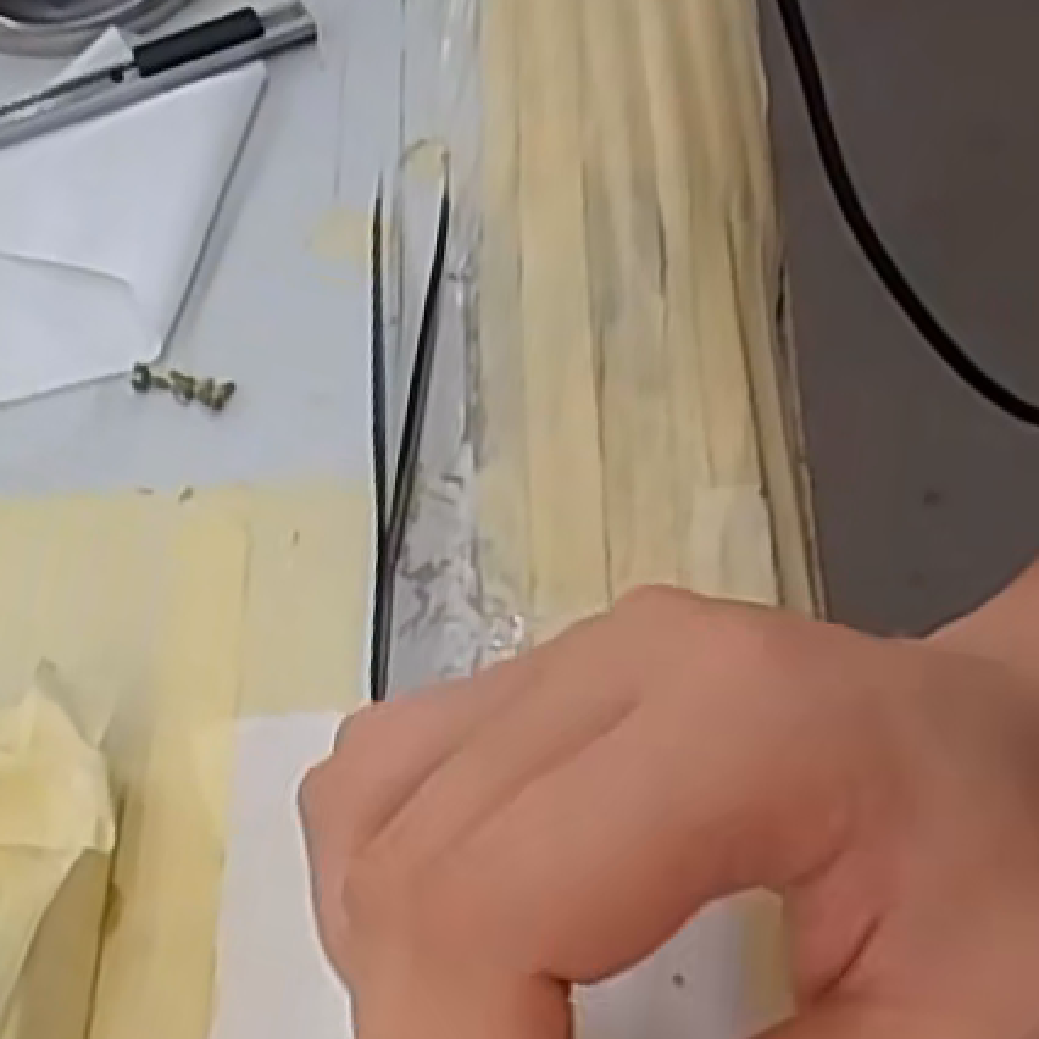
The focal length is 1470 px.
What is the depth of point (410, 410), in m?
0.304
